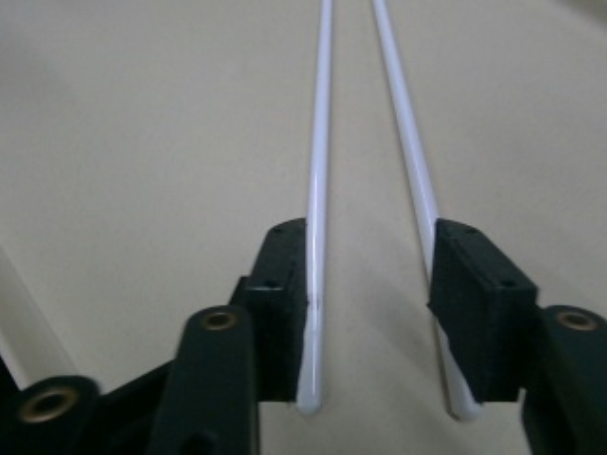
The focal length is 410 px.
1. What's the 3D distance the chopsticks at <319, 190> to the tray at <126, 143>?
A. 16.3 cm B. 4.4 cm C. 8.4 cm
C. 8.4 cm
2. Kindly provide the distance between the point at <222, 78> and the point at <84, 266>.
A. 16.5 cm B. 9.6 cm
B. 9.6 cm
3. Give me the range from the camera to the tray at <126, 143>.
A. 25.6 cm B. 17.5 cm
B. 17.5 cm
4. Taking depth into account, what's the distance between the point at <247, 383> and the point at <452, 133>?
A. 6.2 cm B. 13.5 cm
B. 13.5 cm
